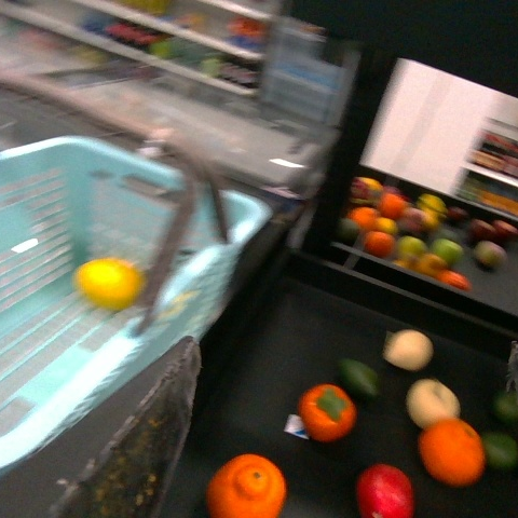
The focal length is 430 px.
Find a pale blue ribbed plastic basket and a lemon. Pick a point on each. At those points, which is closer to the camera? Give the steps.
Pale blue ribbed plastic basket: pixel (37, 366), depth ≈ 47.4 cm
Lemon: pixel (108, 282), depth ≈ 53.3 cm
Compare the depths: 47.4 < 53.3
Answer: pale blue ribbed plastic basket
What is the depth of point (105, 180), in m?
0.545
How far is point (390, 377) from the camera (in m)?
0.855
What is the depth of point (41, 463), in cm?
6.2
